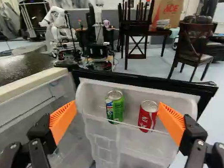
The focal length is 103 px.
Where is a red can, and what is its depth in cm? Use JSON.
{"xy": [148, 115], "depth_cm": 30.1}
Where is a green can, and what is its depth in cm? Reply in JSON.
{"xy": [114, 105], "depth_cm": 32.7}
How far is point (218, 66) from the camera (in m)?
2.272
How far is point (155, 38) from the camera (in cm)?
352.3
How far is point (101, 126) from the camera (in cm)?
41.4
